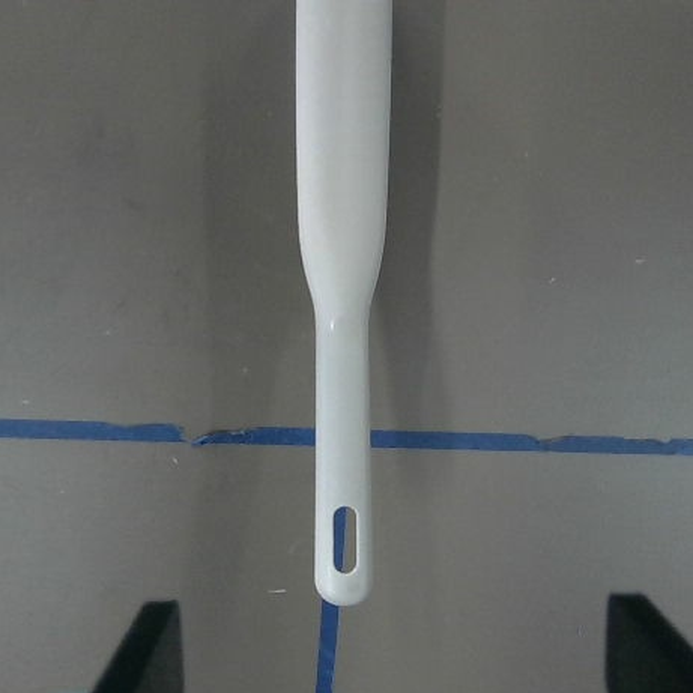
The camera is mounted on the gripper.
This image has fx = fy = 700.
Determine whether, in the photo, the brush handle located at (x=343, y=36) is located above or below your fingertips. above
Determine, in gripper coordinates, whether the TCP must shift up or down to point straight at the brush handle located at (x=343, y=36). up
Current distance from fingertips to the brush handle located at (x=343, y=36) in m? 0.225 m
